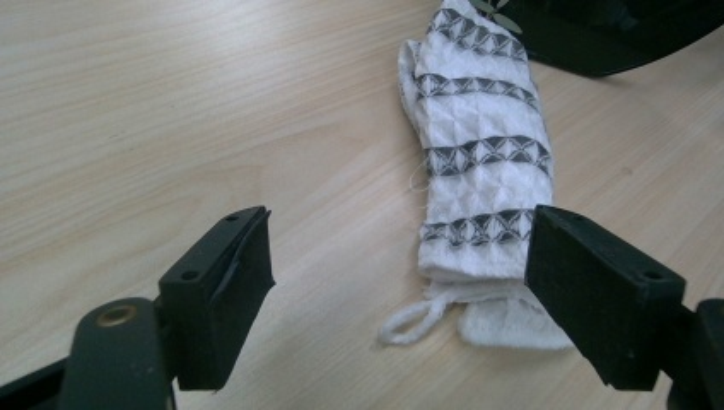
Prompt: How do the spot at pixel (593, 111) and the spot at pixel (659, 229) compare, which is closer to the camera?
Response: spot at pixel (659, 229)

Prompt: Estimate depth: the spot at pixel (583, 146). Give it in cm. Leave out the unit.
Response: 21.1

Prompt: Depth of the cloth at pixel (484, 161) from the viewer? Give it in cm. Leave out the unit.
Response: 15.2

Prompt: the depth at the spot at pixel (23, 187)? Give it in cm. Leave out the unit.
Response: 15.1

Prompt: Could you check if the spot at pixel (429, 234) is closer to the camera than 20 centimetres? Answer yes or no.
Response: Yes

